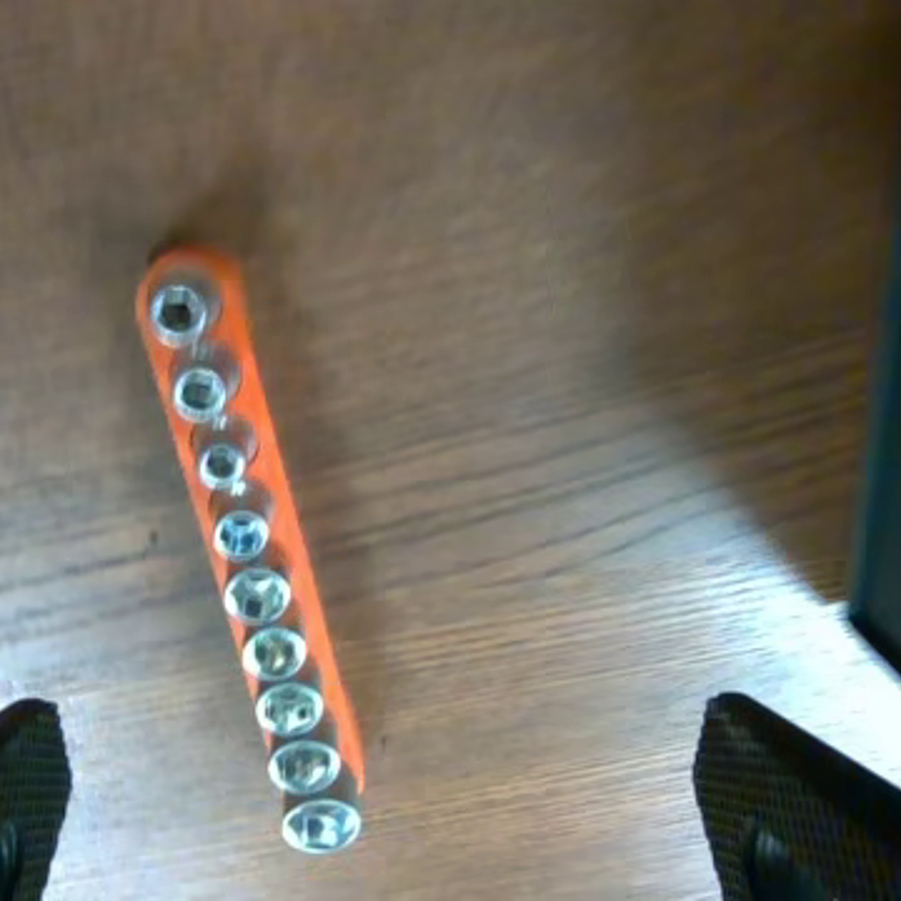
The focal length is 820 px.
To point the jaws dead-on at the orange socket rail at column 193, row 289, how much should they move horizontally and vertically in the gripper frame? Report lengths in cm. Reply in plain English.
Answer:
The sideways and vertical offset from the gripper's axis to the orange socket rail at column 193, row 289 is 2.8 centimeters left and 4.0 centimeters up.
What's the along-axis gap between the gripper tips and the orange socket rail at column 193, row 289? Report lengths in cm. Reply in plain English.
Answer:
The gripper's remaining advance to be level with the orange socket rail at column 193, row 289 is 5.0 centimeters.
